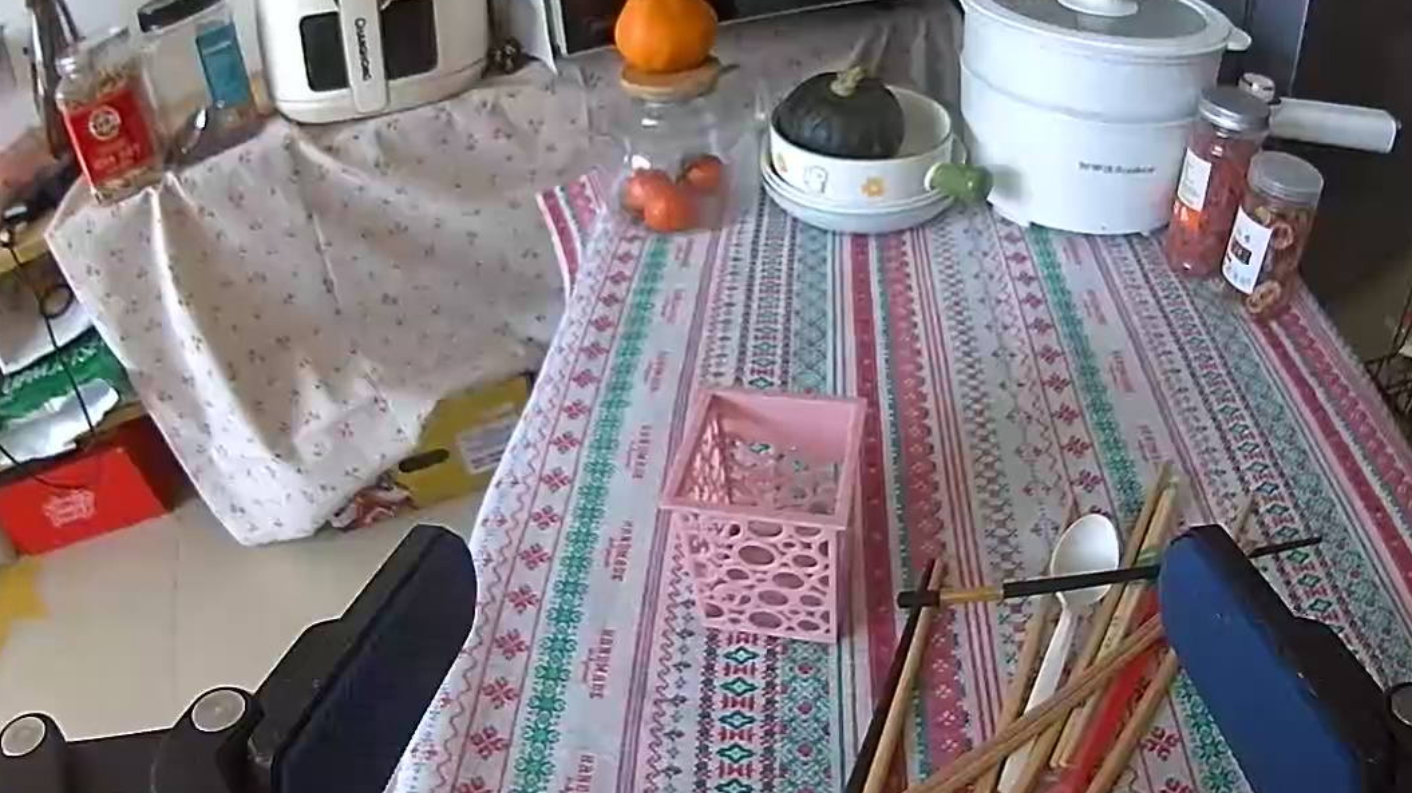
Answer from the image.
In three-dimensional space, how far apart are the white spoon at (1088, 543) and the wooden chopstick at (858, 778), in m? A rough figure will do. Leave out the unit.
0.18
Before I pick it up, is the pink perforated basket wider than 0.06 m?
yes
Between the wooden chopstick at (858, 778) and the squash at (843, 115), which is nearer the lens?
wooden chopstick
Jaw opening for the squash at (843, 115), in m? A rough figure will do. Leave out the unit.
0.10
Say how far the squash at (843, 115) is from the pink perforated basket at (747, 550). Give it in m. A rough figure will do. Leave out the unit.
0.39
